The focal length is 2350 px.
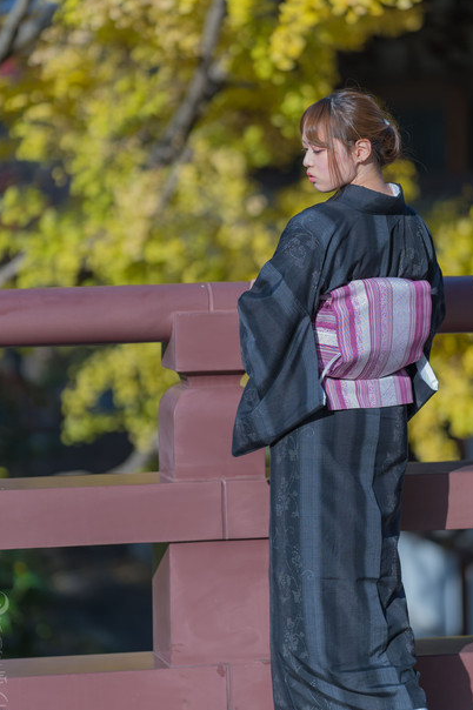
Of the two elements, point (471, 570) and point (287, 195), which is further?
point (471, 570)

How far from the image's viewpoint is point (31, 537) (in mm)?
5340

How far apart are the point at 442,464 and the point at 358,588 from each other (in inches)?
38.0

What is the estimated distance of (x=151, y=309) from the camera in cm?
549

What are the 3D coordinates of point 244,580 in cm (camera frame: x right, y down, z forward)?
(2, 53, 549)

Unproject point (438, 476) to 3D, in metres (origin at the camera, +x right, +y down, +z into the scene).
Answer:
(0.48, 0.29, 5.59)

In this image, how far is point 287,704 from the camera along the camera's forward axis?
16.4 feet

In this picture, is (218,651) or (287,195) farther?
(287,195)

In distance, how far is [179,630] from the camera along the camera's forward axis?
5459 millimetres

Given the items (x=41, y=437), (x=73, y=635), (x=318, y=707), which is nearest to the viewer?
(x=318, y=707)

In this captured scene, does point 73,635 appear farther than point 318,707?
Yes

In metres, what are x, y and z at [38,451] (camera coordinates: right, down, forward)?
(-1.84, 0.90, 21.91)

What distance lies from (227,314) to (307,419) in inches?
25.5

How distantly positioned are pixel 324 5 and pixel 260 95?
3152 millimetres

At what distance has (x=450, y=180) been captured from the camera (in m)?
21.4

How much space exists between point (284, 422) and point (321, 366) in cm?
14

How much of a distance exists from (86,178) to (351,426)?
34.3 ft

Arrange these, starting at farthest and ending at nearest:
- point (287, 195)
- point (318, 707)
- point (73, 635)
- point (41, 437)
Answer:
1. point (41, 437)
2. point (73, 635)
3. point (287, 195)
4. point (318, 707)

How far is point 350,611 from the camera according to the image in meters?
4.91

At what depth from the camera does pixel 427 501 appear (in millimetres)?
5579

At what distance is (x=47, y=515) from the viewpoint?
534cm

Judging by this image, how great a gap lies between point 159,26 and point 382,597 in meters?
9.00

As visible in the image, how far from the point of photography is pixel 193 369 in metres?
5.47
